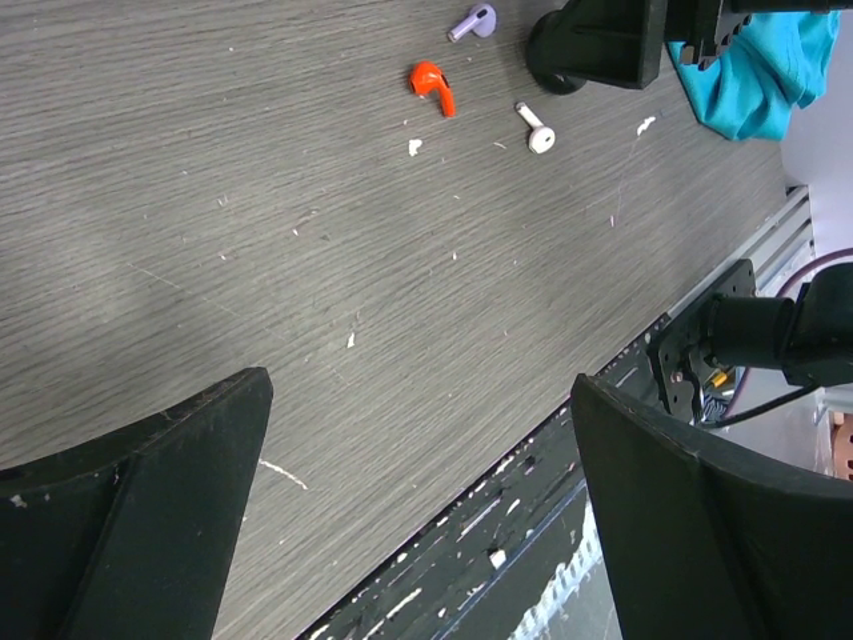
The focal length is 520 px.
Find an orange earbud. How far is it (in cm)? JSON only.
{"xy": [428, 79], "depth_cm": 26.3}
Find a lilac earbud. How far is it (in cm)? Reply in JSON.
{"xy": [481, 20], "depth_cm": 28.4}
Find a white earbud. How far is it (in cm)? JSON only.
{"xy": [543, 136], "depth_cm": 32.0}
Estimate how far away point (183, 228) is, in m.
0.205
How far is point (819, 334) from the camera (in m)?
0.378
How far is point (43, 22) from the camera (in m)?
0.175
